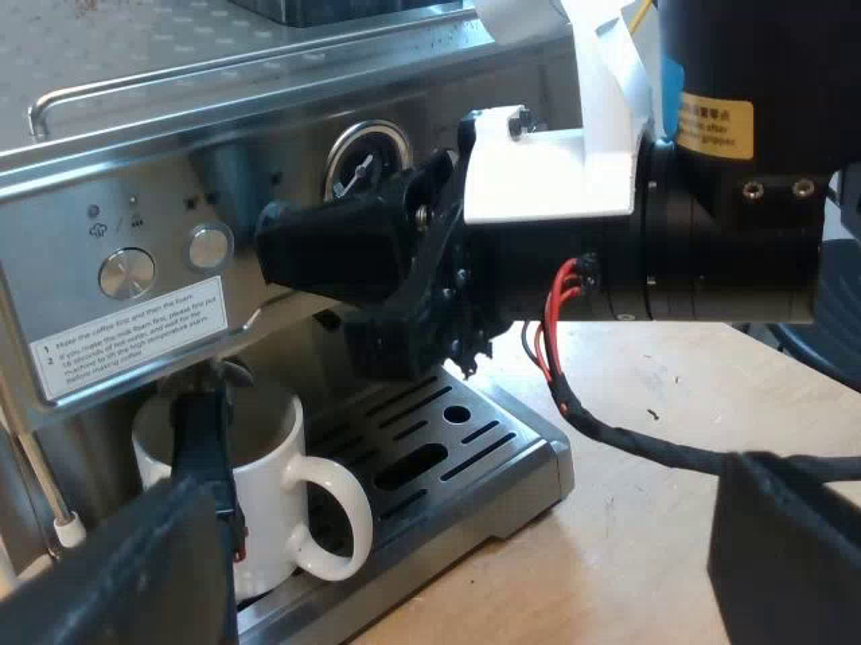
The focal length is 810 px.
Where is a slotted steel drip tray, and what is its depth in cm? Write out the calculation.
Location: (455, 464)
Endpoints: (325, 416), (429, 579)
Span in the image = sqrt((429 - 325)^2 + (579 - 416)^2) = 193 px
Actual span ≈ 12.7 cm
Distance = focal length * actual span / span in the image = 810 * 12.7 / 193 = 53.3 cm
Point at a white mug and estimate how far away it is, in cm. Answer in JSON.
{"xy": [273, 469], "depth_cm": 38.3}
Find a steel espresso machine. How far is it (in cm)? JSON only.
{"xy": [159, 120], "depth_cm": 26.2}
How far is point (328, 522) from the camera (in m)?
0.470
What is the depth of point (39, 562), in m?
0.438
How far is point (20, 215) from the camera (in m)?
0.241
